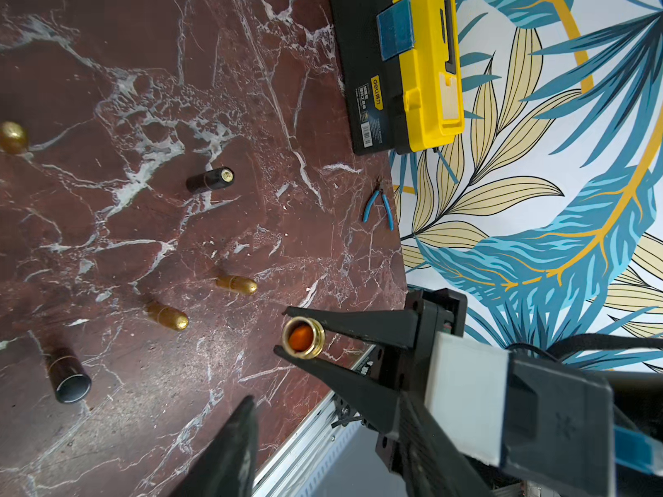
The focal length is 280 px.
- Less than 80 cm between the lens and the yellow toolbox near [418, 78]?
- Yes
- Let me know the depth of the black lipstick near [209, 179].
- 29.6 cm
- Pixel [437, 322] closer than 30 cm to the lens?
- Yes
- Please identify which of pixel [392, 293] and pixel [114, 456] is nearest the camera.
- Pixel [114, 456]
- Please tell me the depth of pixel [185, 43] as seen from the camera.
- 33.0 cm
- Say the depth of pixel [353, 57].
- 52.0 cm
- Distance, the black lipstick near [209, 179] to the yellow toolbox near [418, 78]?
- 37.0 cm
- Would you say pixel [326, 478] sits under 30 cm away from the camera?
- No
